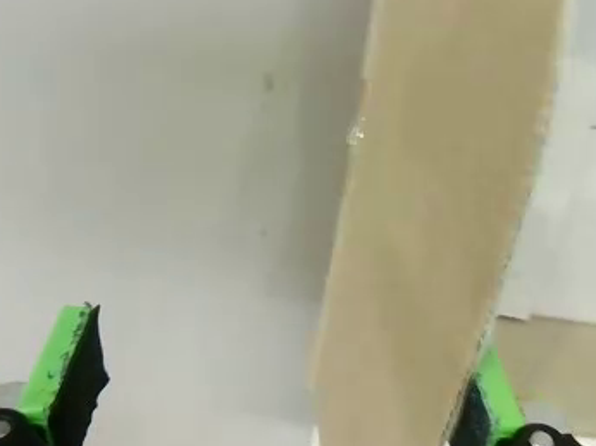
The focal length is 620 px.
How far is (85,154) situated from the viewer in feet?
1.176

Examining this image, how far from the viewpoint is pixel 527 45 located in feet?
0.334

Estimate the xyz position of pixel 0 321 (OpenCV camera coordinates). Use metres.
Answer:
(-0.216, 0.076, 0.421)

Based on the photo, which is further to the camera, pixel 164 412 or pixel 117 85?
pixel 164 412

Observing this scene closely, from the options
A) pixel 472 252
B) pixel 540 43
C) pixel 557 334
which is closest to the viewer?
pixel 540 43

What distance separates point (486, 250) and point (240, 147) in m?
0.246

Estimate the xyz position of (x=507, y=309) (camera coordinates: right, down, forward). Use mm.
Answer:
(126, 52, 360)

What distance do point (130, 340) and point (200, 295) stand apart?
67 mm

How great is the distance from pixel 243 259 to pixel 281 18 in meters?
0.145

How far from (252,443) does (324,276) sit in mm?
153

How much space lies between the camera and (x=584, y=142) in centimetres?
31.7

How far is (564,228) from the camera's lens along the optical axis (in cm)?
33.9

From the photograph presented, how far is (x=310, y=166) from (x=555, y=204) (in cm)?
14.0

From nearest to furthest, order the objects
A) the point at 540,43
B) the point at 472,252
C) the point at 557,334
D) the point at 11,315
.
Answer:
the point at 540,43
the point at 472,252
the point at 557,334
the point at 11,315

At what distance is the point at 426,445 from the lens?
0.134 m

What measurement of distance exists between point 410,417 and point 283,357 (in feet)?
0.870

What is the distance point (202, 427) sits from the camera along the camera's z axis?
0.440 m

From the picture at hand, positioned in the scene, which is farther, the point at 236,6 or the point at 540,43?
the point at 236,6

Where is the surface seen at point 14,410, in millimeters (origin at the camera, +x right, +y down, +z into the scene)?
(-50, 35, 101)

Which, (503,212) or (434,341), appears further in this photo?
(434,341)

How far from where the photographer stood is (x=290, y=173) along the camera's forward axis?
0.350m

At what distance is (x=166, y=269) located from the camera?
1.264 ft

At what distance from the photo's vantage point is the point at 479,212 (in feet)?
0.392
